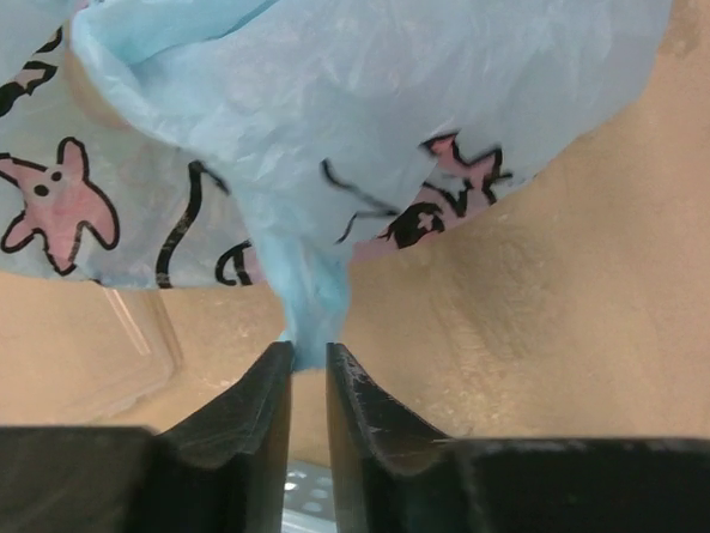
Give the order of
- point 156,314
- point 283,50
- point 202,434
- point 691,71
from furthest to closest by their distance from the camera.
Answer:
point 156,314 → point 691,71 → point 283,50 → point 202,434

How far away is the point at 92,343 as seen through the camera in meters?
0.31

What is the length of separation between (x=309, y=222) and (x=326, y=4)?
4.9 centimetres

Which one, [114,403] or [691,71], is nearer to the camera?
[691,71]

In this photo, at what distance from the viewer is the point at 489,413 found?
28.0 cm

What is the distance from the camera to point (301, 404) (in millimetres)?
293

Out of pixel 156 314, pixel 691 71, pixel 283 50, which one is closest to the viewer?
pixel 283 50

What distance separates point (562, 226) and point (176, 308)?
216mm

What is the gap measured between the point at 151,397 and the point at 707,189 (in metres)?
0.32

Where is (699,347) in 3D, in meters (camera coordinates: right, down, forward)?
(0.168, 0.040, 0.266)

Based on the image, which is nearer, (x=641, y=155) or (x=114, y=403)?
(x=641, y=155)

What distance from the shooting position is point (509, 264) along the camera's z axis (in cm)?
27.6

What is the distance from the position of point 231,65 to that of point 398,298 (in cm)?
18.5

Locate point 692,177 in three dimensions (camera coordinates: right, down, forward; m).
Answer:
(0.163, -0.043, 0.263)

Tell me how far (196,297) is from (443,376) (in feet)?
0.48

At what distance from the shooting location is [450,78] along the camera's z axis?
121 millimetres

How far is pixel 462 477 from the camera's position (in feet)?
0.11

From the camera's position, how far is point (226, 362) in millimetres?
298

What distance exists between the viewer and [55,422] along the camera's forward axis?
31.4 cm

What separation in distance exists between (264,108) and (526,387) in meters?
0.22

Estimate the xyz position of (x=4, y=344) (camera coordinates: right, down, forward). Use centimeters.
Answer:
(-22.7, 5.0, 31.7)

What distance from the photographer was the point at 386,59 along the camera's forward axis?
4.63 inches
